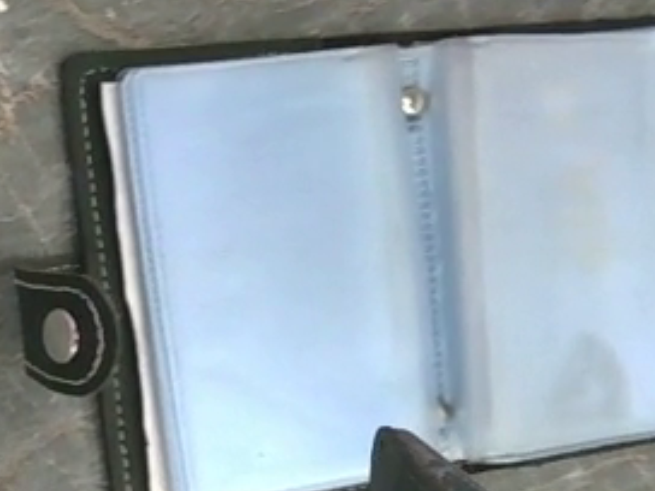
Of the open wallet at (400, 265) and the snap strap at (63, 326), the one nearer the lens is the snap strap.
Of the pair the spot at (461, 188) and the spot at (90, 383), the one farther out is the spot at (461, 188).
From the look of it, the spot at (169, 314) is 217 millimeters from the camera.
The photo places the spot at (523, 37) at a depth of 244 millimeters.
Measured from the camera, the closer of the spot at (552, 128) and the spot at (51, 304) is the spot at (51, 304).
